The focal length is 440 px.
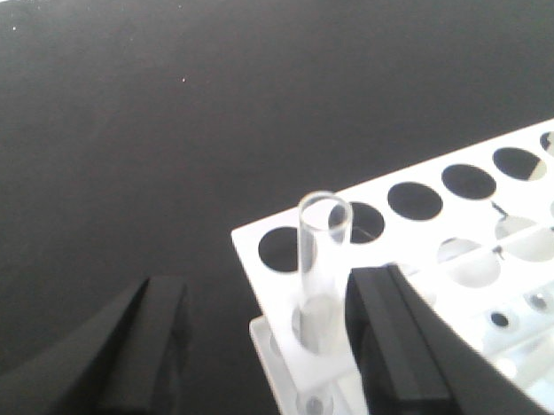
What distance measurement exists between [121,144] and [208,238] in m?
0.141

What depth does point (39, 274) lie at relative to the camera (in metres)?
0.306

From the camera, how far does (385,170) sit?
359mm

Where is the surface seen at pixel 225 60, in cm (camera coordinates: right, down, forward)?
(-5.7, -16.3, 47.9)

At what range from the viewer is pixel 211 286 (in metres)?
0.296

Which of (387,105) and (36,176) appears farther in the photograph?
(387,105)

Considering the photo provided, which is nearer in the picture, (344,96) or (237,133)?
(237,133)

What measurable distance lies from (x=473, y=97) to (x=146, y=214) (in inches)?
12.52

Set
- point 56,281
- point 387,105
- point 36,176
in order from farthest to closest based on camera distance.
point 387,105 > point 36,176 > point 56,281

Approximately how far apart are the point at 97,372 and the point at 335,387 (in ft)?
0.630

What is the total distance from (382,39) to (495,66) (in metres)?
0.122

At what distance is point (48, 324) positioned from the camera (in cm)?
28.2

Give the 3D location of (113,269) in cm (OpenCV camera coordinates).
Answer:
(-11.5, 4.3, 30.7)

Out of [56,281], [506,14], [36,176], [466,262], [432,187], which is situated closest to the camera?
[466,262]

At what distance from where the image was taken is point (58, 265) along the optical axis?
31.1cm

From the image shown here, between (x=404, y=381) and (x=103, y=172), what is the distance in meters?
0.345

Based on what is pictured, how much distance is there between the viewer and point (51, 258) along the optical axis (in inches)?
12.37

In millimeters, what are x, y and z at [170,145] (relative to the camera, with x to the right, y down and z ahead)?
(-95, -55, 389)

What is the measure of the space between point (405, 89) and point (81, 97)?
327 mm

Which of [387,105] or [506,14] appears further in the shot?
[506,14]

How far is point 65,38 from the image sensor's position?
524 millimetres

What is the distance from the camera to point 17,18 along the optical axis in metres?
0.564

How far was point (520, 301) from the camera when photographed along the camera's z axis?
26.9 cm
